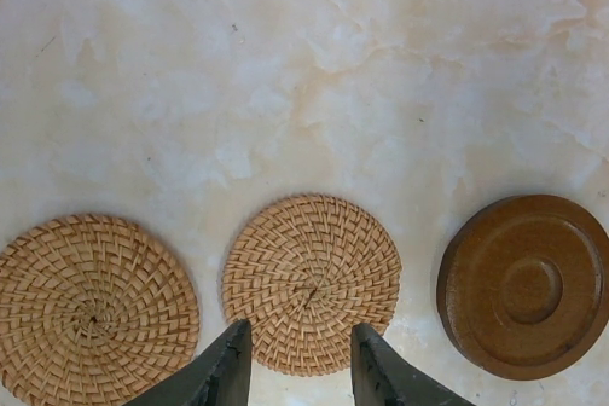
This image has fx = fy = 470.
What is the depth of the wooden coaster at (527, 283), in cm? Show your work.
Physical size ~ 10.9 cm
Edge pixels: (461, 351), (594, 219)
Apparent size = sqrt((594 - 461)**2 + (351 - 219)**2) = 187 px
Depth = focal length * physical size / apparent size = 470 * 10.9 / 187 = 27.4 cm
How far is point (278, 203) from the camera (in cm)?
24.9
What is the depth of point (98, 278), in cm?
23.8
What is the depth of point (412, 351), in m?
0.276
